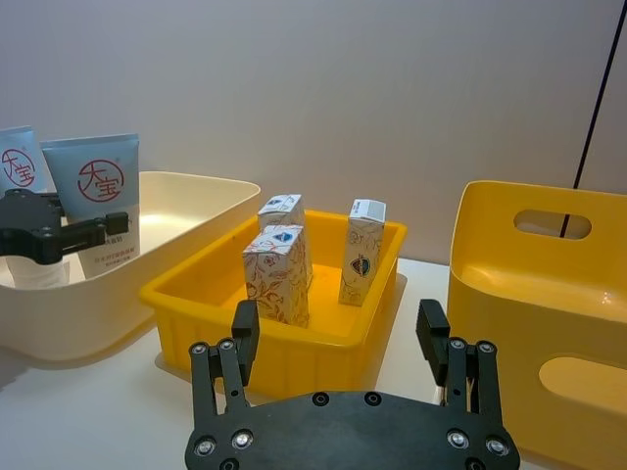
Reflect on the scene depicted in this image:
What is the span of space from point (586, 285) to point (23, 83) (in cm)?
92.1

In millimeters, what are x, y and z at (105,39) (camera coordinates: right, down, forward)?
(-319, -297, 579)

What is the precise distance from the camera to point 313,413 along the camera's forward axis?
0.376 ft

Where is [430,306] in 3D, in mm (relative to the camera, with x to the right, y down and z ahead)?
(50, 31, 166)

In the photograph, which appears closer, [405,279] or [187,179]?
[405,279]

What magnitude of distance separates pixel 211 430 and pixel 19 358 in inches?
12.39

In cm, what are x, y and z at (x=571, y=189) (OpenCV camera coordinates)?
(29.0, -5.2, 43.2)

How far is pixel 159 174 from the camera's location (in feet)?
2.052

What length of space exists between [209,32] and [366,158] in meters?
0.274

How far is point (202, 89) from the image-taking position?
55.3 cm

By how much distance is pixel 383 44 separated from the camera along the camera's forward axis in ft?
1.472

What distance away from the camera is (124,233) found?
36.6 cm

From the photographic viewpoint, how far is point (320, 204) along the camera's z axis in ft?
1.810

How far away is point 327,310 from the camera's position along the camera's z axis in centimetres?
40.4

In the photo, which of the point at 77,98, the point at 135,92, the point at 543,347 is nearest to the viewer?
the point at 543,347

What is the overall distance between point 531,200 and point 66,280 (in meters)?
0.548

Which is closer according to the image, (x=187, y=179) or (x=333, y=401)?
(x=333, y=401)

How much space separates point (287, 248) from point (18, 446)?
22.3 cm

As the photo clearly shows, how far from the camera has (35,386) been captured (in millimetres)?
301

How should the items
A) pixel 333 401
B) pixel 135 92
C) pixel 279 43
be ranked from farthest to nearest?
pixel 135 92, pixel 279 43, pixel 333 401

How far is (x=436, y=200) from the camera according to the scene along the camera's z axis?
19.41 inches

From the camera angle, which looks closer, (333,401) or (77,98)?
(333,401)

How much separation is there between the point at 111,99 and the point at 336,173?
394 millimetres
